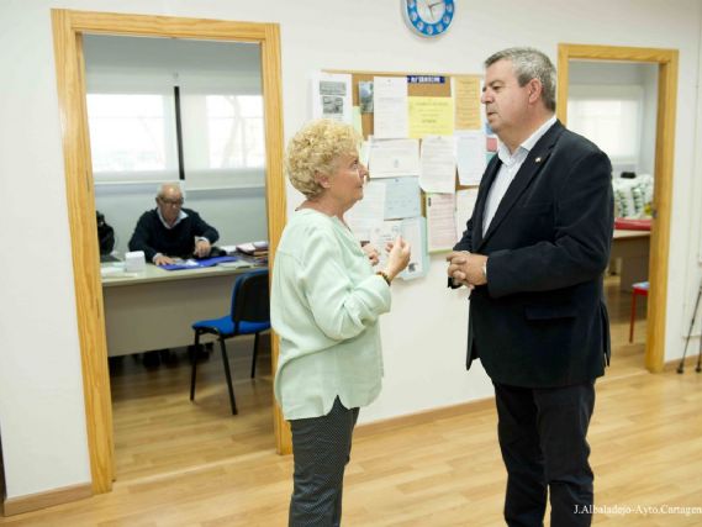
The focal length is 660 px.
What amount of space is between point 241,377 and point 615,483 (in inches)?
101

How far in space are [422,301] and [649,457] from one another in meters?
1.32

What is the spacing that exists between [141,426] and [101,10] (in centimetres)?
223

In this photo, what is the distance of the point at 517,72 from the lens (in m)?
1.83

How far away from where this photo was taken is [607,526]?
2497 mm

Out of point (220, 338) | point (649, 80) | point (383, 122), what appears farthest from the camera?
point (649, 80)

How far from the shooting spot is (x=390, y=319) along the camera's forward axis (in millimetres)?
3446

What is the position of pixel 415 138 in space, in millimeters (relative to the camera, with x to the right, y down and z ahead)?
(327, -635, 3336)

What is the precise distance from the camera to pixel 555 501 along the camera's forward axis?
1913mm

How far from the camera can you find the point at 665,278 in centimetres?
424

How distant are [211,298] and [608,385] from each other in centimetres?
268

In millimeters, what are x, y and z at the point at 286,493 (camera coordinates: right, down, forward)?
(-281, 1007, 2876)

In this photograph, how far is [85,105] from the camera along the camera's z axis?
2.73 metres

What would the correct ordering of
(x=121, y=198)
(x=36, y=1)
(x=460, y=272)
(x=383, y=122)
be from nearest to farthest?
(x=460, y=272) → (x=36, y=1) → (x=383, y=122) → (x=121, y=198)

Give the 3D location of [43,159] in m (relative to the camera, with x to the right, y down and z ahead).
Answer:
(-1.24, -0.42, 2.65)

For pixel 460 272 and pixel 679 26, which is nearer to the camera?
pixel 460 272

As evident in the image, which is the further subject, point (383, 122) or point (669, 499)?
point (383, 122)

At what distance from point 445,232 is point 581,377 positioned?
1.73m

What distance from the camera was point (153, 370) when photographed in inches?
186

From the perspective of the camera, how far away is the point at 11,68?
255 centimetres

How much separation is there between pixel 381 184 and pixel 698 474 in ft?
6.42

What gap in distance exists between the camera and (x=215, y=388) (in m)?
4.33
